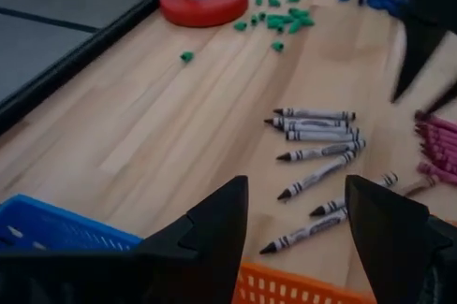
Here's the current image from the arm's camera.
If the camera were level and pointing due north, would the grey crayon at (308, 181) be toward the east or west? east
Moving sideways, through which edge could the grey crayon at (308, 181) leave the frame only after the longer trip: left or right? left
A vertical line starts at the photo's centre and slides sideways. To cross the blue basket at (27, 224) before reaching a side edge, which way should it slide, left or right? left
Which way, left or right, should the blue basket at (27, 224) be pushed, as seen from the camera, to bring it to the middle of the picture? right
